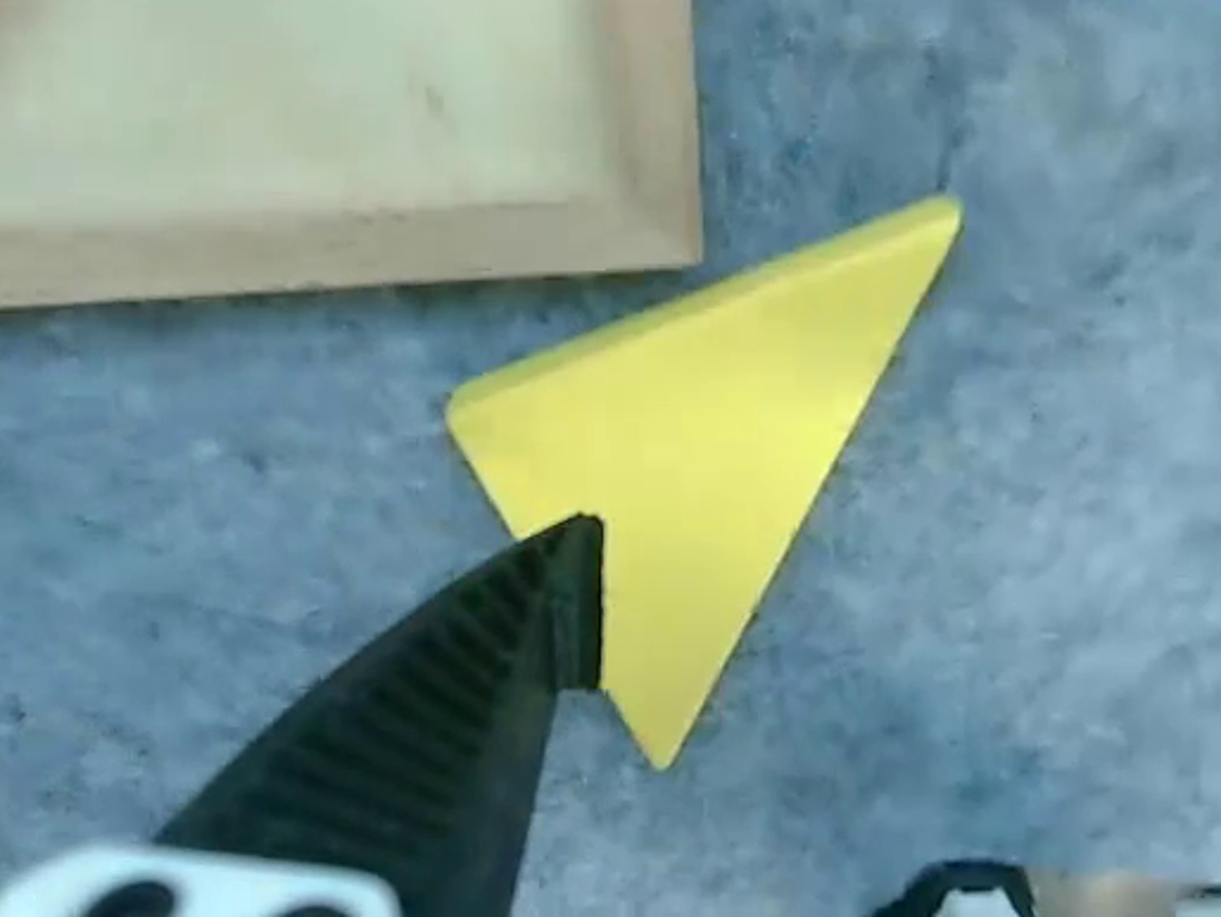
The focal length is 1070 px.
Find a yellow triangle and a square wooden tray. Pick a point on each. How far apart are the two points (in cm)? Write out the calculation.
Yellow triangle: at (687, 424), depth ≈ 13.5 cm
Square wooden tray: at (329, 32), depth ≈ 12.1 cm
Gap across the image ≈ 6.1 cm
Depth gap = 13.5 − 12.1 = 1.4 cm
Total distance = √(gap across the image² + depth gap²) = √(6.1² + 1.4²) = 6.3 cm
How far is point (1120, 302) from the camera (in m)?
0.14
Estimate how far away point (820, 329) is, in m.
0.13
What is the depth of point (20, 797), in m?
0.17
